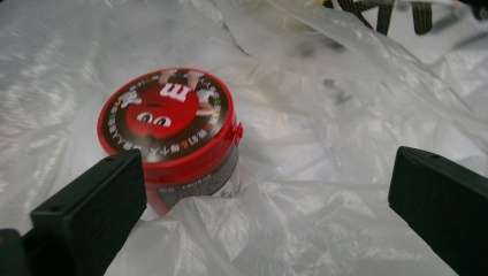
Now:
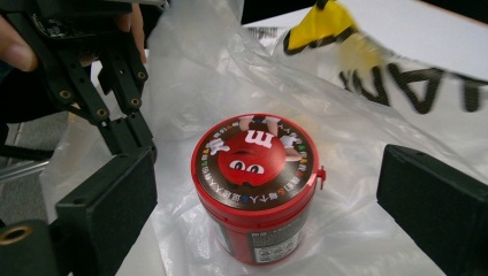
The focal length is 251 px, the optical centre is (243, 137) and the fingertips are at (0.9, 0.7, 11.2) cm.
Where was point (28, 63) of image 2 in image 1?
out of view
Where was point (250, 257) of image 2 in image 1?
[170, 214]
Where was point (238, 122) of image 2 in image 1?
[159, 76]
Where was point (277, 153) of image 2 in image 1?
[190, 106]
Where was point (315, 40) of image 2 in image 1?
out of view
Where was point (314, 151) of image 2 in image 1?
[230, 105]
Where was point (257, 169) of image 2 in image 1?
[164, 121]
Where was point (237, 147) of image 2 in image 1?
[150, 100]
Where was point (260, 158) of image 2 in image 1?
[170, 110]
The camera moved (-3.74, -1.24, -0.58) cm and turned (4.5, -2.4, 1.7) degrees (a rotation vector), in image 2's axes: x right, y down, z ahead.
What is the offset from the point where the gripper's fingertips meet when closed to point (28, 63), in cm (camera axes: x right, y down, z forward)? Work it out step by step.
In image 1: out of view, so can't triangulate
Depth by eye ≈ 14.9 cm
Right of the camera = (x - centre x) × depth / focal length = (28 - 243) × 14.9 / 251 = -12.8 cm
Down from the camera = (y - centre y) × depth / focal length = (63 - 137) × 14.9 / 251 = -4.4 cm
From the fingertips = (right, down, depth) - fingertips = (-12.8, -4.4, 14.9) - (0.9, 0.7, 11.2) = (-13.7, -5.1, 3.7) cm
Is that point where the fingertips would close? no
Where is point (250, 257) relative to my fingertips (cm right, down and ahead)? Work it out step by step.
In image 1: (170, 214)
Lens distortion: small
Corrected for the turn = (170, 214) rotated by (-4.5, 2.4, -1.7) degrees = (182, 237)
Shift in x = 182 - 250 = -68 px
Pixels from centre = 182 - 243 = -61 px
Depth = (focal length × move right - pixels from centre × move ahead) / shift = (251 × (-3.74) - (-61) × (-0.58)) / (-68) = (-938.74 - 35.38) / (-68) = -974.12 / (-68) = 14.3 cm
Right of the camera = (x - centre x) × depth / focal length = (250 - 243) × 14.3 / 251 = 0.4 cm
Down from the camera = (y - centre y) × depth / focal length = (257 - 137) × 14.3 / 251 = 6.8 cm
From the fingertips = (right, down, depth) - fingertips = (0.4, 6.8, 14.3) - (0.9, 0.7, 11.2) = (-0.5, 6.1, 3.1) cm
Is that point where the fingertips would close? no
